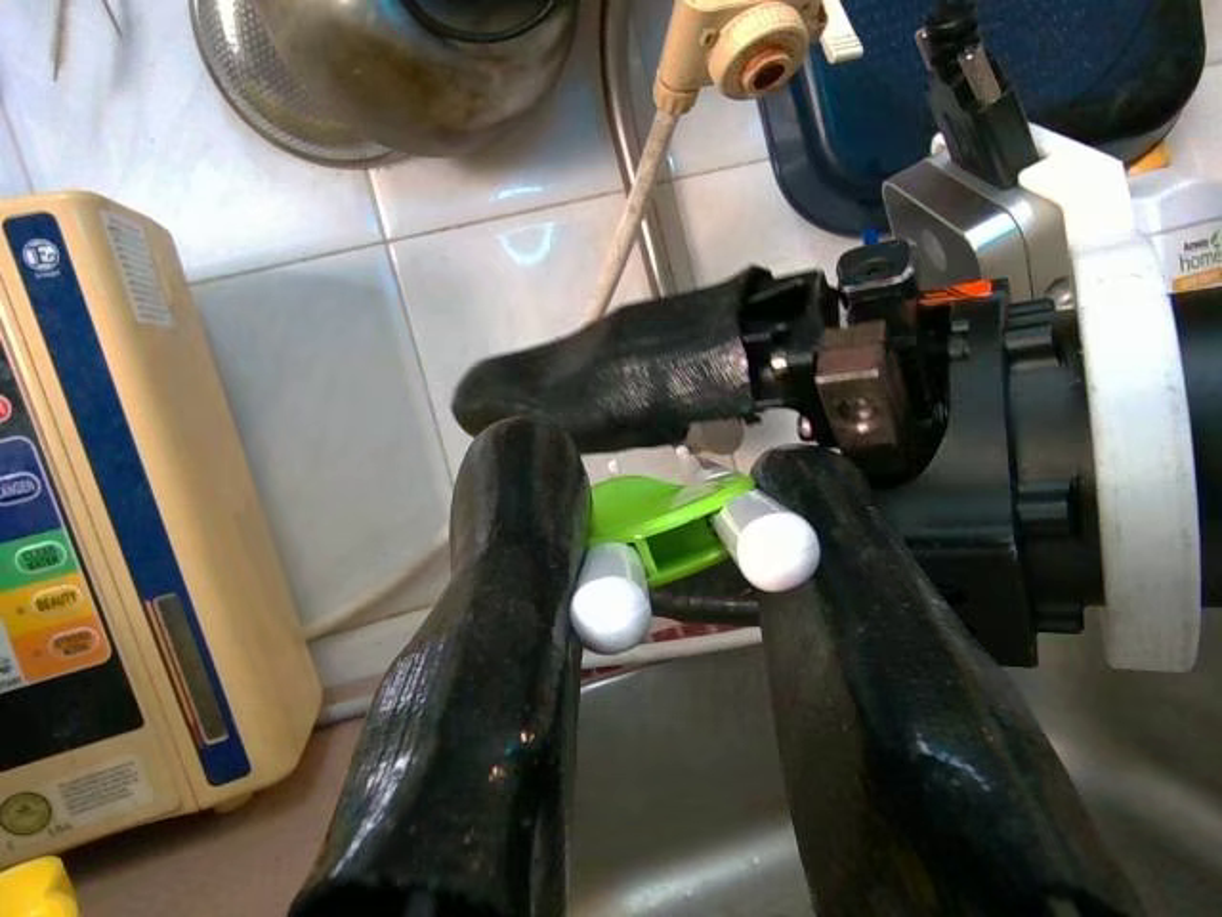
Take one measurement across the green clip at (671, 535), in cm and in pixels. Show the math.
Actual span ≈ 1.4 cm
Edge pixels: (670, 483), (672, 582)
Apparent span = √((672 − 670)² + (582 − 483)²) = 99 px
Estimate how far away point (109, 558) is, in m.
0.318
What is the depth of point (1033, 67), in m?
0.482
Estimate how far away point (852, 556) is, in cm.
7.8
